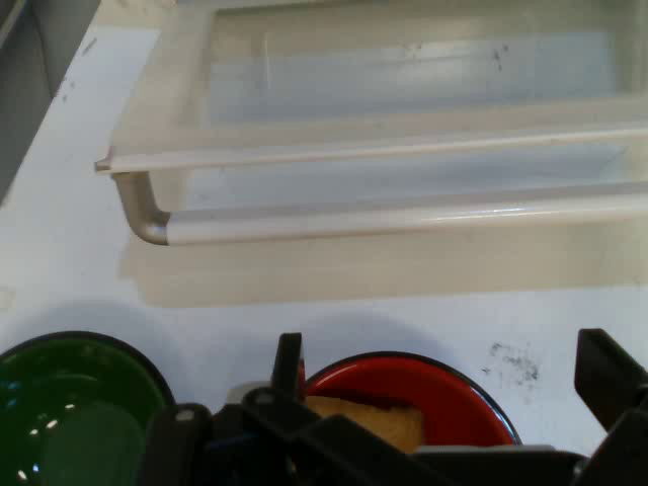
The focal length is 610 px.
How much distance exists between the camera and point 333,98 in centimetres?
52.0

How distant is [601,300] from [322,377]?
21.0cm

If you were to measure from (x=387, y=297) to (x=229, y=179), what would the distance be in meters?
0.163

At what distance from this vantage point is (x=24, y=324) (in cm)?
46.8

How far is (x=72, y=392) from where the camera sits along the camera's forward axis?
0.420 metres

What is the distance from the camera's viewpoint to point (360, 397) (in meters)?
0.386

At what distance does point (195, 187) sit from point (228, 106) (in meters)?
0.079

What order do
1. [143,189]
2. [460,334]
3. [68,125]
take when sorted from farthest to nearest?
[68,125] > [460,334] > [143,189]

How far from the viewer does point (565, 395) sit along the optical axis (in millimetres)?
412

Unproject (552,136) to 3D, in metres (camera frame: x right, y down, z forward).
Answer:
(0.111, -0.052, 0.301)

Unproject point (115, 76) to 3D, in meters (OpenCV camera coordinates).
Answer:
(-0.188, -0.149, 0.556)

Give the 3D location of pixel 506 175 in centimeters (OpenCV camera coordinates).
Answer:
(14.2, -5.2, 47.9)

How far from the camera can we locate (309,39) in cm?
52.1

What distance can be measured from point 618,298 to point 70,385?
38.3 centimetres

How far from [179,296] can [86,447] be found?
4.72 inches

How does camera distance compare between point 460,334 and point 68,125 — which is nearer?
point 460,334

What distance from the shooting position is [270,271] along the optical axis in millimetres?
467

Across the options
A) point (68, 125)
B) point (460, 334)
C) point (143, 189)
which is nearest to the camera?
point (143, 189)

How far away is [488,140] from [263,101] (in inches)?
10.55

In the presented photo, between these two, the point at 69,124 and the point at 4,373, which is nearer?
the point at 4,373

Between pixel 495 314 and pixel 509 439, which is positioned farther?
pixel 495 314

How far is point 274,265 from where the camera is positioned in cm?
46.9

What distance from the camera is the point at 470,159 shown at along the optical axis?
488 mm
